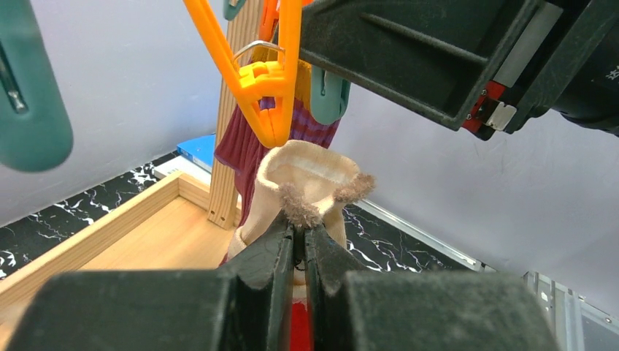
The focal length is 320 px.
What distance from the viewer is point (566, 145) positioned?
48.2 centimetres

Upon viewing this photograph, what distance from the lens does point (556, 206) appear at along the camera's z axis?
1.736 ft

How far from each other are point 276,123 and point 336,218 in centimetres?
5.0

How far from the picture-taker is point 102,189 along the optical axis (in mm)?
577

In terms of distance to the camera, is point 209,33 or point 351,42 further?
point 351,42

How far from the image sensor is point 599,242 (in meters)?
0.523

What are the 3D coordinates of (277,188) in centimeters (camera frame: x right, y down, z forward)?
(-1.1, 0.4, 12.9)

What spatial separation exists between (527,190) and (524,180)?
2.1 centimetres

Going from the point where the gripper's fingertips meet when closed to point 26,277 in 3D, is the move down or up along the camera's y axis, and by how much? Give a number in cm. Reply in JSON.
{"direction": "down", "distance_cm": 10.3}

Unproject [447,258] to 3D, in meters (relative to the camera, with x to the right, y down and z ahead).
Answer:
(0.279, 0.154, 0.608)

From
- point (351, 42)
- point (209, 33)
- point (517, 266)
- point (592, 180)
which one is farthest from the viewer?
point (517, 266)

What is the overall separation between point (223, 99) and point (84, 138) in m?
0.297

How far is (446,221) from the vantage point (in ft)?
2.139

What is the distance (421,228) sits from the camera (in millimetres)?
689

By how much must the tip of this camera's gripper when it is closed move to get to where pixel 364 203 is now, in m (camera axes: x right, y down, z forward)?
(0.136, 0.037, 0.544)

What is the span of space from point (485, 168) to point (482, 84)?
52.9cm

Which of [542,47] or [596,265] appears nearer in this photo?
[542,47]

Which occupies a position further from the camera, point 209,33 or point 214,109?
point 214,109

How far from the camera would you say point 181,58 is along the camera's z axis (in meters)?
0.623

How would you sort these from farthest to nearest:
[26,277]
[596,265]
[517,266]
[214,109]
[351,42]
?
[214,109] → [517,266] → [596,265] → [26,277] → [351,42]

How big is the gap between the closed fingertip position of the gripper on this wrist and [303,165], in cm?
2.5

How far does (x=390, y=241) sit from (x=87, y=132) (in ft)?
1.900

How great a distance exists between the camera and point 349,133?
0.682 metres

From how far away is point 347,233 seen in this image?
1.990ft

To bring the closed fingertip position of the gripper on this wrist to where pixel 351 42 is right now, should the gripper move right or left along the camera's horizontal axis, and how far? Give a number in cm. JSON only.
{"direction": "right", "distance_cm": 2.0}

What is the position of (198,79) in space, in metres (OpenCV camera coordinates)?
(-0.228, -0.215, 0.682)

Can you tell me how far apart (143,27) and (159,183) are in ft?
0.876
